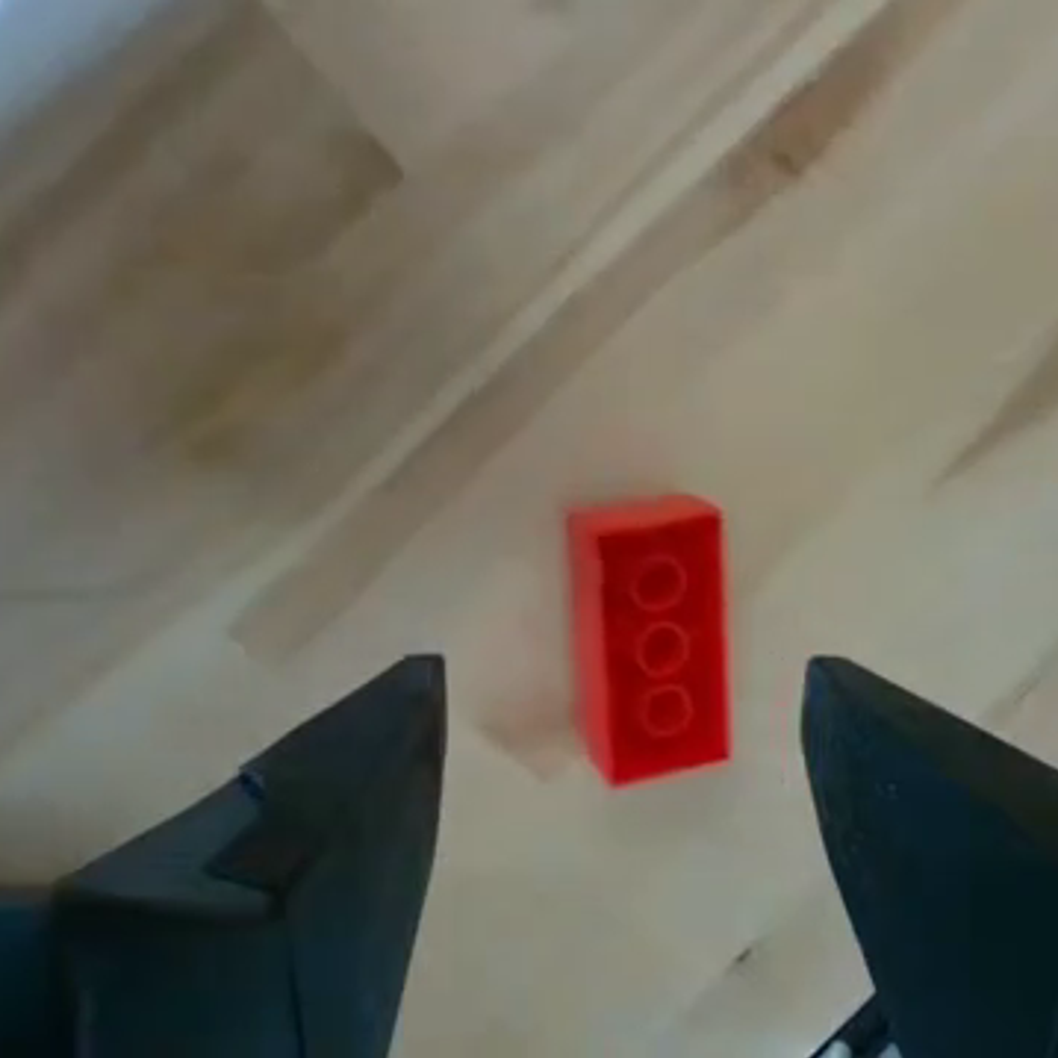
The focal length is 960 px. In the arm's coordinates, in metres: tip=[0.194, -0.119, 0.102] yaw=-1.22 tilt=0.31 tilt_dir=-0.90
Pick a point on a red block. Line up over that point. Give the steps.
Red block: at (646, 638)
Spot straight below the gripper: (440, 494)
Error right in the image ≈ 0.044 m
Error up in the image ≈ -0.034 m
Image right, in the arm's axes = (cos(yaw), sin(yaw)) = (cos(-1.22), sin(-1.22)) = (0.344, -0.939)
Image up, in the arm's axes = (-sin(yaw), cos(yaw)) = (0.939, 0.344)
Move = error right × image right + error up × image up = 0.044 × (0.344, -0.939) + (-0.034) × (0.939, 0.344) = (-0.017, -0.053) m
Goal = tip + move = (0.194, -0.119) + (-0.017, -0.053) = (0.177, -0.172) m
Length of the move = √((-0.017)² + (-0.053)²) = 0.056 m
Lined up before the move (within 0.02 m)? 0.056 ≥ 0.02, so no
